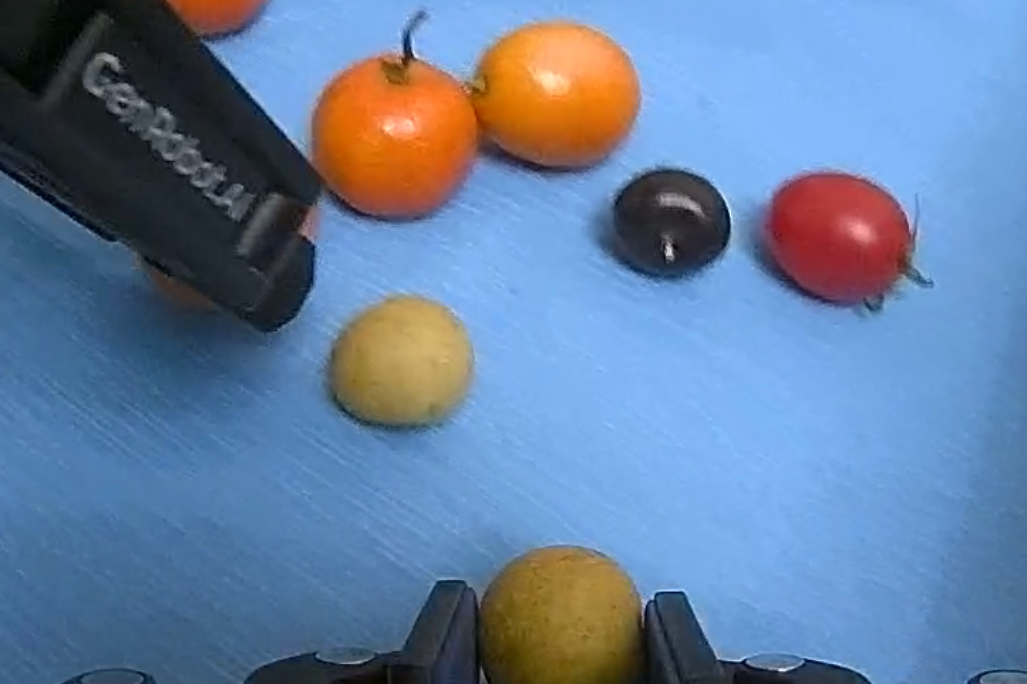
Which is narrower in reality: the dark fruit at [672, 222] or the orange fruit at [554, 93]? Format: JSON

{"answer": "dark fruit"}

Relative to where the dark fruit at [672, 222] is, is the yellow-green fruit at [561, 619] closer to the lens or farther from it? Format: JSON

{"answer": "closer"}

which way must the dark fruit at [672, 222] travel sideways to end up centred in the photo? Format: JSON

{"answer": "left"}

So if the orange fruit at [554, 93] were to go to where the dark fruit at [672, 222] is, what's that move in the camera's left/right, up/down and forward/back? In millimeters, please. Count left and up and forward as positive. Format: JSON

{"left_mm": -26, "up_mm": -32, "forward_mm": -10}

